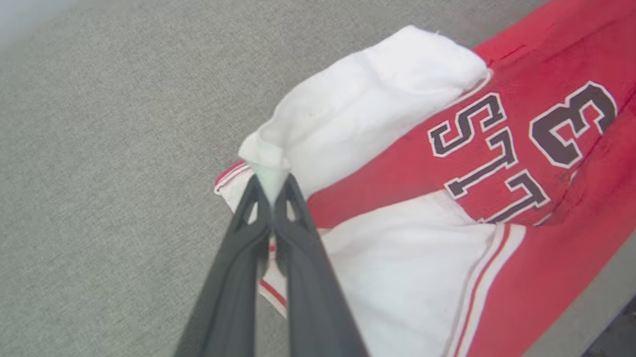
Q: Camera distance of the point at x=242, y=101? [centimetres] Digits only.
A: 25.1
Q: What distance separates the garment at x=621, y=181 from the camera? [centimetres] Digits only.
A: 24.2
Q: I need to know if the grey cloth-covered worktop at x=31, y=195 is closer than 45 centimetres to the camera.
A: Yes.
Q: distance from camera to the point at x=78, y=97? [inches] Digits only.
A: 9.9
